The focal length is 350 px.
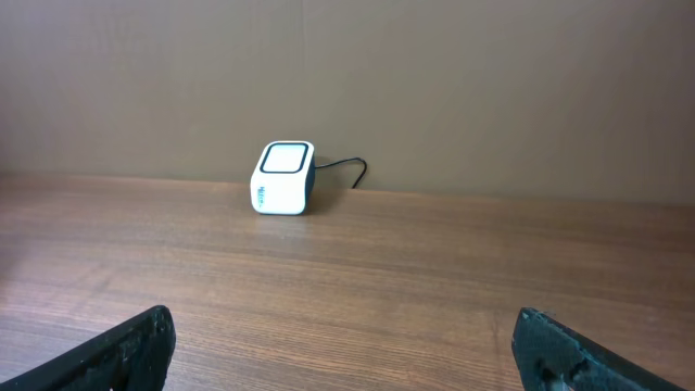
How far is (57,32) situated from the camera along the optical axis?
2.173ft

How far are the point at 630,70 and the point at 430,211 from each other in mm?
353

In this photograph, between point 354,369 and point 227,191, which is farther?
point 227,191

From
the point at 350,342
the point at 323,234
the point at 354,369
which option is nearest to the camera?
the point at 354,369

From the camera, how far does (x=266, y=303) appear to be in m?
0.38

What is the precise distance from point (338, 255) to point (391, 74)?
313 millimetres

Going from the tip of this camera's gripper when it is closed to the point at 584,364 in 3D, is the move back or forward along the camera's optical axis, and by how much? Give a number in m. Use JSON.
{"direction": "back", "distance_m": 0.028}

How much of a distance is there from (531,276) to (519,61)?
32.7cm

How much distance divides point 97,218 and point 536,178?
747 millimetres

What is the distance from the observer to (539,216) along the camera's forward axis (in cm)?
53.9

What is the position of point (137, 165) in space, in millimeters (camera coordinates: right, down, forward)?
(-447, -62, 757)

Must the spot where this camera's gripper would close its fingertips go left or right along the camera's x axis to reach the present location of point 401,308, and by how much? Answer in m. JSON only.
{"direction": "right", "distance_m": 0.060}

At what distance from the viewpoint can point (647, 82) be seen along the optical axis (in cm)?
51.1

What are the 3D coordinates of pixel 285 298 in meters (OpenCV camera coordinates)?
(-0.065, 0.115, 0.390)

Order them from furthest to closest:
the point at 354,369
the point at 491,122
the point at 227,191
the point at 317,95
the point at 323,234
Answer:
the point at 227,191 → the point at 317,95 → the point at 491,122 → the point at 323,234 → the point at 354,369

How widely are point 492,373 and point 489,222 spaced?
27.1 centimetres

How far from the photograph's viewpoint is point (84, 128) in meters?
0.74

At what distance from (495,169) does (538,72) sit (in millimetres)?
166

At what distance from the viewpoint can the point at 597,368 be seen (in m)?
0.06

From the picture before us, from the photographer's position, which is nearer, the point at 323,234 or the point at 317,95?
the point at 323,234

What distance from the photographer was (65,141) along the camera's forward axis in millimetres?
768

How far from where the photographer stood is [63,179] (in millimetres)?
757

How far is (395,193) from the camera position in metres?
0.63

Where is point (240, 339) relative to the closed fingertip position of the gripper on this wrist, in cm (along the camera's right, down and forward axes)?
(-10.0, 10.5, 24.3)

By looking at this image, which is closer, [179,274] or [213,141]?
[179,274]

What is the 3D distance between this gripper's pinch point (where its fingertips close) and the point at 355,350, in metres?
0.25

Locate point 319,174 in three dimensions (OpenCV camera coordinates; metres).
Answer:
(-0.047, -0.039, 0.682)
